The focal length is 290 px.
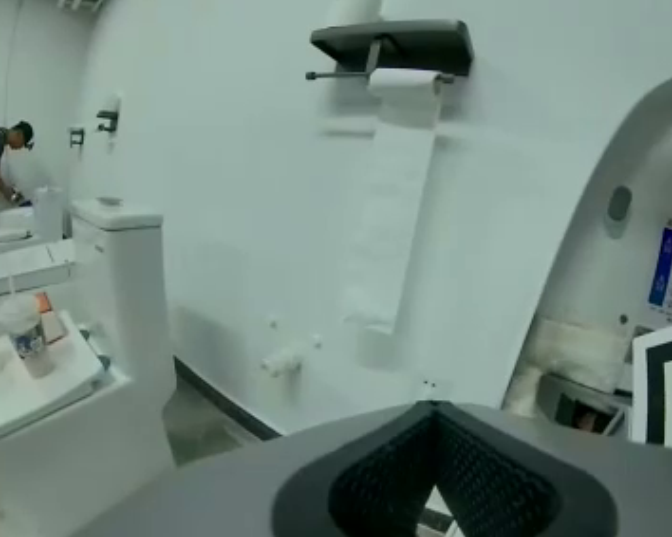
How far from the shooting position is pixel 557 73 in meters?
0.301

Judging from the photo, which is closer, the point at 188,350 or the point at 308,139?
the point at 308,139

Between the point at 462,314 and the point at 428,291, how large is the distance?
0.073 metres

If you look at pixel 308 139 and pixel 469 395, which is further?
pixel 308 139

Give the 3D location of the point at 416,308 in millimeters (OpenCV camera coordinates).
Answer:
(143, 73, 502)

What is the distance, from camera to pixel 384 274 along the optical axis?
465mm

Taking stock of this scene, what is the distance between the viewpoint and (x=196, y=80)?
885 mm

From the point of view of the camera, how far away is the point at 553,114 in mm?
317

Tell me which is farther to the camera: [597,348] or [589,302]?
[589,302]

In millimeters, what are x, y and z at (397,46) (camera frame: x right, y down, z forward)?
(81, -383, 415)

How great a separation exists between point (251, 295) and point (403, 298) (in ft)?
1.442

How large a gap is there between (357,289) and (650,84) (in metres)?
0.589

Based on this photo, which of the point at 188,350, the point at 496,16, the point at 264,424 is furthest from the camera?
the point at 188,350

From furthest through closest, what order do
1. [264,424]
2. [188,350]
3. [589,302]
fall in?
[188,350]
[264,424]
[589,302]

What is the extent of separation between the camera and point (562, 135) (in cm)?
31.4

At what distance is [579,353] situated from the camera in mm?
146

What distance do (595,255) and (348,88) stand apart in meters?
0.539

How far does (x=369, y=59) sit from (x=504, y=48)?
0.742 feet

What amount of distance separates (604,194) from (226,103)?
2.990 feet

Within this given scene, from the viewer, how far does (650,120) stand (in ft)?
0.492

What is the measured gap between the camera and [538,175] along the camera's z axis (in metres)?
0.346

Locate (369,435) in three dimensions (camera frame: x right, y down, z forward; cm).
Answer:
(0.8, 5.3, 8.4)

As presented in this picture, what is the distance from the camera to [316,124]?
589 mm
